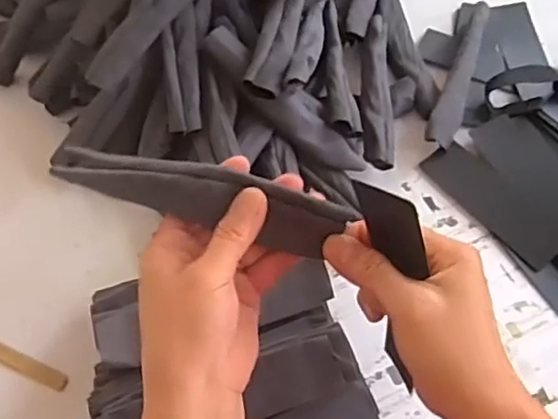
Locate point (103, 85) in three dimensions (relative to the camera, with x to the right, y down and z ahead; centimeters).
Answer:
(-15.9, -11.2, 58.5)

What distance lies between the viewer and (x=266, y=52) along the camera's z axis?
0.588 meters

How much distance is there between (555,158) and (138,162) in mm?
436

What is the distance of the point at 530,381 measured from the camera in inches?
21.78

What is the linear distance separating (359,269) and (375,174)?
0.300m

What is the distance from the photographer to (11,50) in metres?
0.703

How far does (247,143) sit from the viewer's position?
23.69 inches

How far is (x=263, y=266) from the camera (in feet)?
1.297

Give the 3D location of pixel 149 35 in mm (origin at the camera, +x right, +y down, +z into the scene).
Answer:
(-116, -156, 581)

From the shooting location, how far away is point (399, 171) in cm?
65.3

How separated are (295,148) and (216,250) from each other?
0.269 meters

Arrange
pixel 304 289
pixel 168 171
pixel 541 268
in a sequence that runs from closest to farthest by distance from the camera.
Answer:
pixel 168 171 → pixel 304 289 → pixel 541 268

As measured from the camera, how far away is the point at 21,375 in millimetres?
570

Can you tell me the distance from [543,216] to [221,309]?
38.7 cm

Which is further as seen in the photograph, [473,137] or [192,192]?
[473,137]

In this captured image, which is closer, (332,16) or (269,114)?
(269,114)

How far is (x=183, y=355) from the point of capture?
0.336 meters

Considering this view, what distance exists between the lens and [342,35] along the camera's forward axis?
2.276 ft

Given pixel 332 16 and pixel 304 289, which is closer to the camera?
pixel 304 289

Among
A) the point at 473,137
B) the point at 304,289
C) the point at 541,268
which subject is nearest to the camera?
the point at 304,289

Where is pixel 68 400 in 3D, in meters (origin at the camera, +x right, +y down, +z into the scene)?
(-0.181, 0.165, 0.556)

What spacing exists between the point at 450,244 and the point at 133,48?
0.352m

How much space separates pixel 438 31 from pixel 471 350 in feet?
1.619
